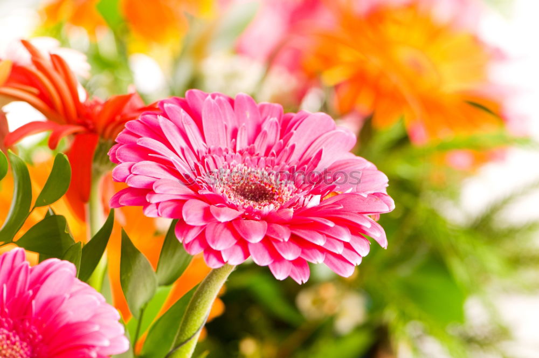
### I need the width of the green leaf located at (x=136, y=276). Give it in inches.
0.5 in or so.

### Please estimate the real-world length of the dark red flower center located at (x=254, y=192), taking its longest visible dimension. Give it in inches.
Probably 0.6 in.

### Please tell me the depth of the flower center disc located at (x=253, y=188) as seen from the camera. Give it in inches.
It's 11.8 in away.

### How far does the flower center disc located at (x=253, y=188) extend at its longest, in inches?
1.1 in end to end.

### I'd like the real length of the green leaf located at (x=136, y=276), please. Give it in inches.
Around 1.2 in, longest side.

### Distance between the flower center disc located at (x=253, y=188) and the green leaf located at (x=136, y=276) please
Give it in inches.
Close to 2.2 in.

